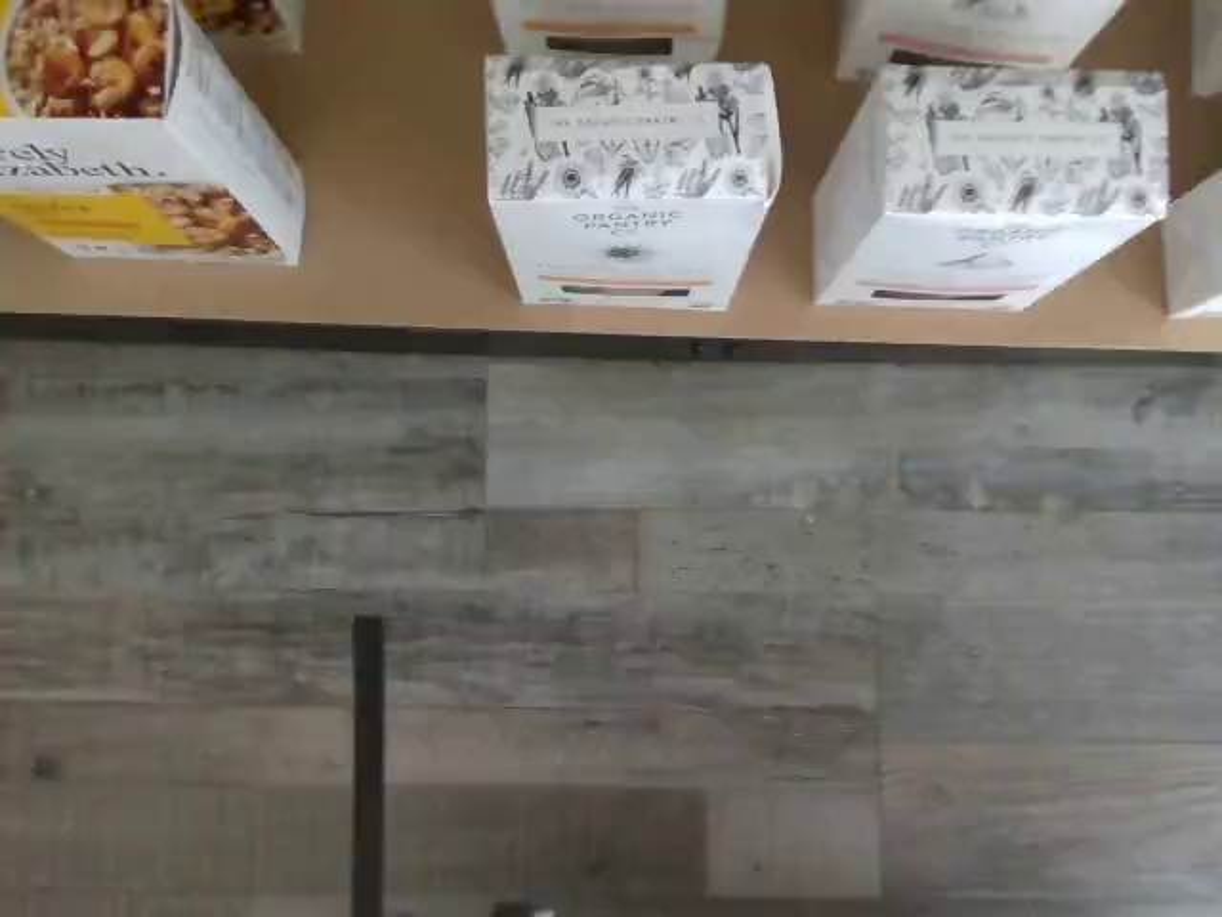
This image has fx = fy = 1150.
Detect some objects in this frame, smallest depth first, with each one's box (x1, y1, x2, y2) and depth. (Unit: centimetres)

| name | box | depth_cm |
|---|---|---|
| white patterned box | [0, 0, 306, 266] | 48.0 |
| white patterned box | [485, 57, 783, 309] | 48.7 |
| white patterned box | [815, 65, 1169, 309] | 49.1 |

